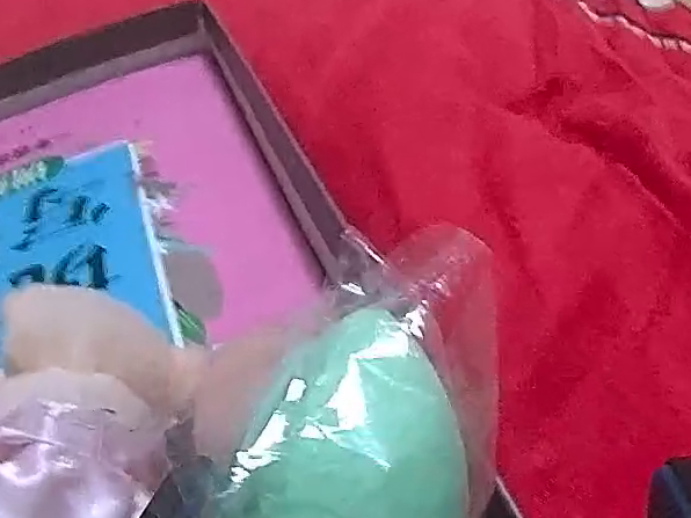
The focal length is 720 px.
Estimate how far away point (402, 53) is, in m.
0.298
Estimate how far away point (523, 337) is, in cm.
18.7
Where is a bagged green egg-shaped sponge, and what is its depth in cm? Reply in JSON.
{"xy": [343, 511], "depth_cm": 9.0}
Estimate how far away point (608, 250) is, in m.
0.206
